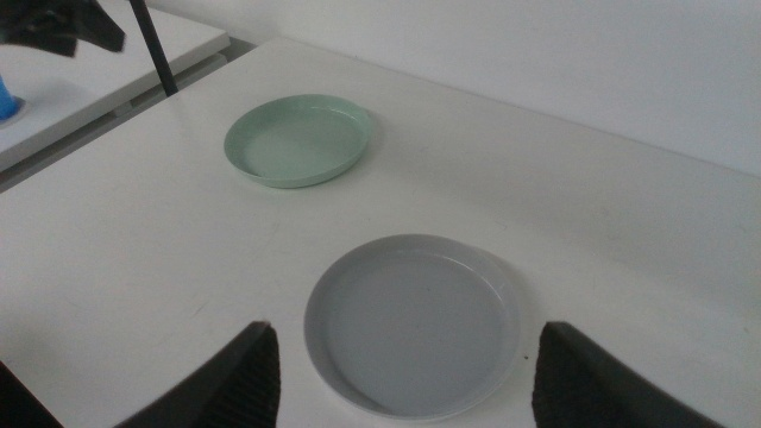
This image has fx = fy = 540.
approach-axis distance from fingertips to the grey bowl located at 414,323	31.0 centimeters
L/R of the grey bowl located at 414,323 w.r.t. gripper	right
